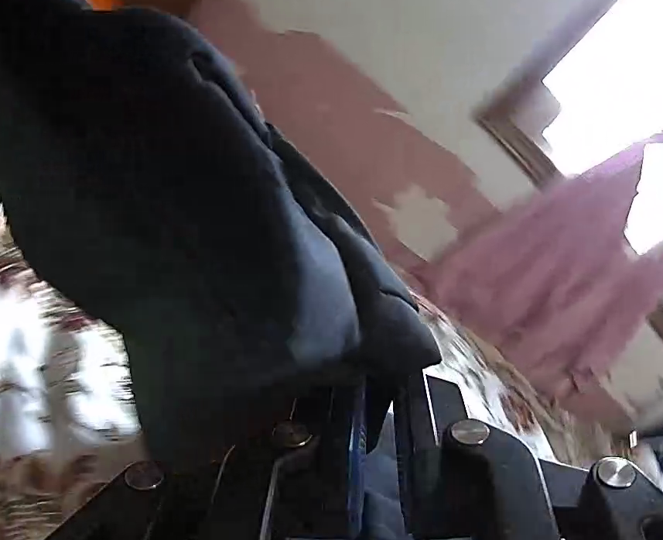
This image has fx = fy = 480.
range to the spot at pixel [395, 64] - 122.0 cm.
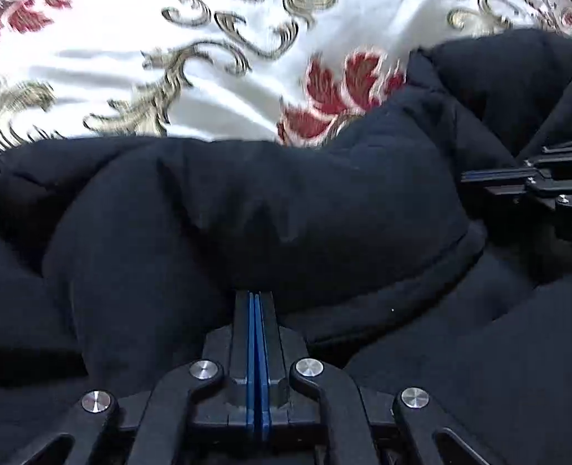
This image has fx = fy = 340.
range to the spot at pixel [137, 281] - 8.3 cm.
